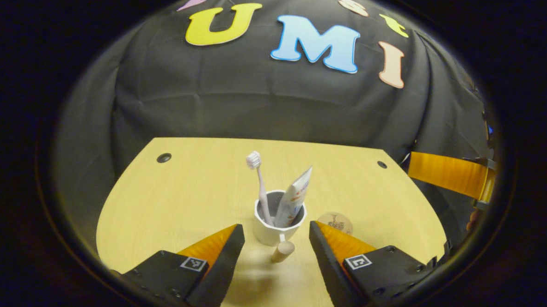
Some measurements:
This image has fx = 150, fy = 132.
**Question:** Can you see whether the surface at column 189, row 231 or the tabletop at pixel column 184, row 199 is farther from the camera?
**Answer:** the tabletop at pixel column 184, row 199

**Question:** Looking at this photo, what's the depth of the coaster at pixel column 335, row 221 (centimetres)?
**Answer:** 30.1 centimetres

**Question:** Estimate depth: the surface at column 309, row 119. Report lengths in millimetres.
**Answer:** 641 millimetres

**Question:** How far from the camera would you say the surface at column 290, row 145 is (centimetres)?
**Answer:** 59.9 centimetres

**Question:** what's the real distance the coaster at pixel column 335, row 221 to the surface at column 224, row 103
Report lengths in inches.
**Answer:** 24.3 inches

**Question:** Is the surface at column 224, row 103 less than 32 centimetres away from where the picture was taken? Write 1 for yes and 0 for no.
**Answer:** 0

